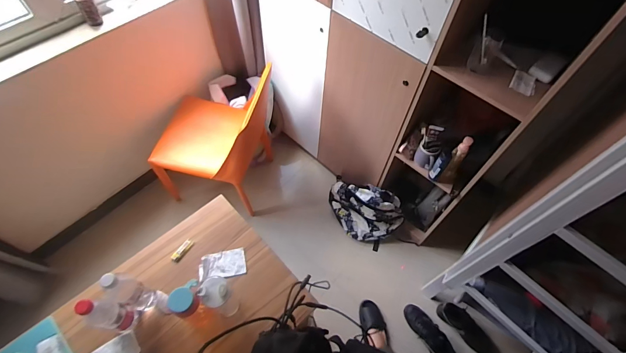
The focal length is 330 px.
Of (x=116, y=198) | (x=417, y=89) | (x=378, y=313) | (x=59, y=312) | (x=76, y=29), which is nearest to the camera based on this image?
(x=59, y=312)

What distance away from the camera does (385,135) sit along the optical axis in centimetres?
148.8

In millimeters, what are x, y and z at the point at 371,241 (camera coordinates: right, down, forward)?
(334, 370, 1869)

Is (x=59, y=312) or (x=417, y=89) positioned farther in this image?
(x=417, y=89)

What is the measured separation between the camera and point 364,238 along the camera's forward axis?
1828 millimetres

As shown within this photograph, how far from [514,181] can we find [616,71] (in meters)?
0.670

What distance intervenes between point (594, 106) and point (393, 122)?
0.847 m

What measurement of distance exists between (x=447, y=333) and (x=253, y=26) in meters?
1.828

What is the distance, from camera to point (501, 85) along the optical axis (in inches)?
41.31

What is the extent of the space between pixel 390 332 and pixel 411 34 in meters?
1.426

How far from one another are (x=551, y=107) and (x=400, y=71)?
2.787ft

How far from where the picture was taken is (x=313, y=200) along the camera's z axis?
2193mm

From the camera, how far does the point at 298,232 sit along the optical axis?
6.173 feet

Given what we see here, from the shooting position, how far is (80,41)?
1.373 metres

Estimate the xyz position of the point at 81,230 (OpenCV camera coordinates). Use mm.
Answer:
(-1347, 314, 1895)

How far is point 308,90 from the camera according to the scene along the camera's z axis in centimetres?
186.4

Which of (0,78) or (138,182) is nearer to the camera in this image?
(0,78)

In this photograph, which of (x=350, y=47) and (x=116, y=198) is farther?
(x=116, y=198)

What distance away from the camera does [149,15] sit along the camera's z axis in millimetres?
1542

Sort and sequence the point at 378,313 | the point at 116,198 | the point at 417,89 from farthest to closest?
the point at 116,198 → the point at 378,313 → the point at 417,89

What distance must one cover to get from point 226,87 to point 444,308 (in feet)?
5.402

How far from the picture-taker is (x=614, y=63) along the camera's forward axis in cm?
124.4

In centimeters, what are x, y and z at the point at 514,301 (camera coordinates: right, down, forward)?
(77.6, 48.1, 125.7)
